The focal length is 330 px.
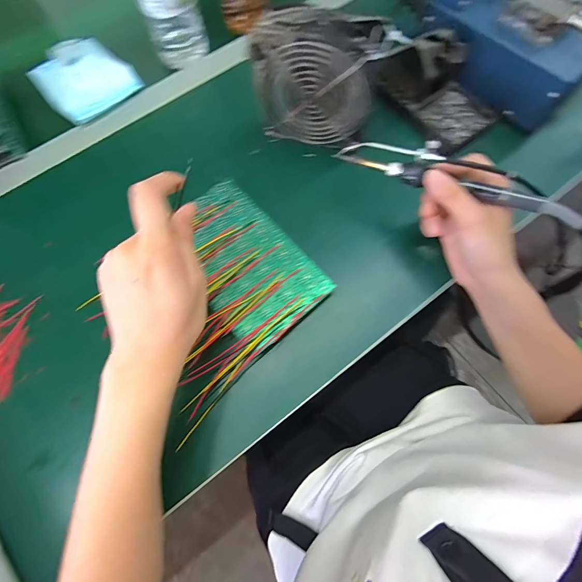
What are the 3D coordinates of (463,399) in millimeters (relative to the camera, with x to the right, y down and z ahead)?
(212, 134, 404)

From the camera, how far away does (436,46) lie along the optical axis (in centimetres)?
34.5

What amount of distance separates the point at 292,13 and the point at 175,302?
277mm

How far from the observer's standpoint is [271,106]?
35.9 centimetres

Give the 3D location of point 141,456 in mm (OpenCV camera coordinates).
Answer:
(-100, 111, 220)

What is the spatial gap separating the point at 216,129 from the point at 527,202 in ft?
1.27

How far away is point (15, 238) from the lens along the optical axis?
1.230 ft

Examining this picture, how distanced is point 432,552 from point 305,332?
0.20 meters

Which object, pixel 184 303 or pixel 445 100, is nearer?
pixel 184 303

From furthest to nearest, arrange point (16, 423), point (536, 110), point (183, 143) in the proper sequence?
point (183, 143) → point (536, 110) → point (16, 423)

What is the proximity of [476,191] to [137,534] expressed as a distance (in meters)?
0.36

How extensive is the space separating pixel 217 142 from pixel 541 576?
521mm

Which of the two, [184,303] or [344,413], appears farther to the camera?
[344,413]

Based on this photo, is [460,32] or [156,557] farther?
[460,32]

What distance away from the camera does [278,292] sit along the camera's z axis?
32.1 centimetres

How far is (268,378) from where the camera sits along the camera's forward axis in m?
0.33

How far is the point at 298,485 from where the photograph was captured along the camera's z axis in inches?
15.90

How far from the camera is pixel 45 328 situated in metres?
0.33

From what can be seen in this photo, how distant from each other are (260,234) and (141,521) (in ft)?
0.84

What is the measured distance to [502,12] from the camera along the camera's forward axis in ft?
1.15

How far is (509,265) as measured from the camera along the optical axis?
0.29 meters

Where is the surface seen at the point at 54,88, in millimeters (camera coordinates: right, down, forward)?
(-289, -247, 401)

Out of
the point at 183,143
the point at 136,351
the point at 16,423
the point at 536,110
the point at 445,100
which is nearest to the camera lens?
the point at 136,351
